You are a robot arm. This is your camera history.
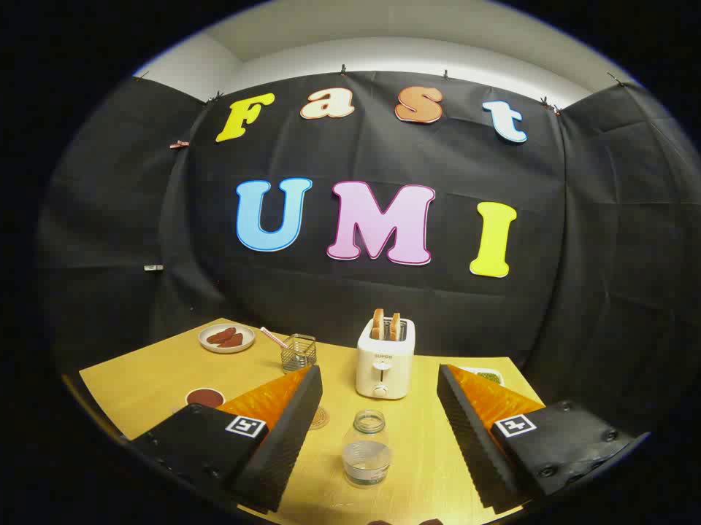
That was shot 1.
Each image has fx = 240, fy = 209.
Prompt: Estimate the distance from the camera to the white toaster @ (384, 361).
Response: Its depth is about 44.0 cm.

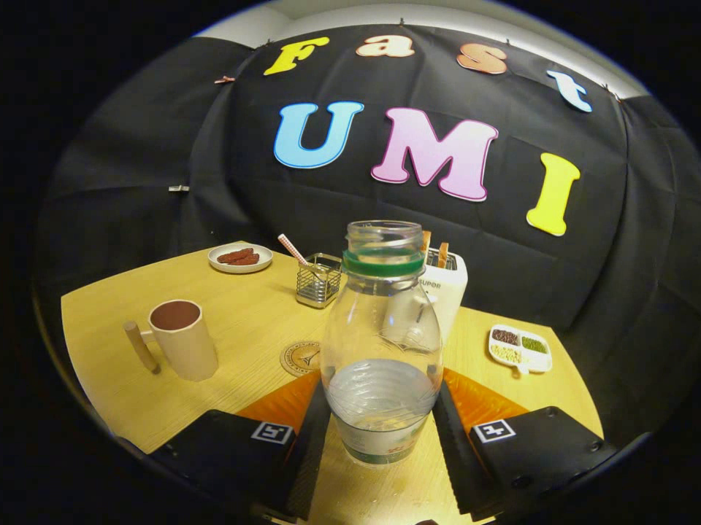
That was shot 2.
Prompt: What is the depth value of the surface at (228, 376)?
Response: Estimated at 27.1 cm.

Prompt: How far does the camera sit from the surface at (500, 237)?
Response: I'd estimate 60.3 cm.

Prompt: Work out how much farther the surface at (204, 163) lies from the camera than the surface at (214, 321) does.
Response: About 54.1 cm.

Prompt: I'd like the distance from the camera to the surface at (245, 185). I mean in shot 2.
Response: It's roughly 89.8 cm from the lens.

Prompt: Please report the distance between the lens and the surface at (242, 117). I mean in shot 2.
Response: Depth: 82.6 cm.

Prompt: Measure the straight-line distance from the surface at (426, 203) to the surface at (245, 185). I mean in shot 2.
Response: approx 73.7 cm

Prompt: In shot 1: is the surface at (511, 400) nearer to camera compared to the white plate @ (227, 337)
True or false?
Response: True

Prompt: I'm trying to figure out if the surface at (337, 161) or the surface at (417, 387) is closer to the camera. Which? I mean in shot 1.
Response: The surface at (417, 387) is the nearer one.

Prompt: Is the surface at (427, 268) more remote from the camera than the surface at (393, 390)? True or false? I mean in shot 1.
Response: True

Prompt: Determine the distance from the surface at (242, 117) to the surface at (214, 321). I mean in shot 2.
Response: Approximately 103.5 cm.

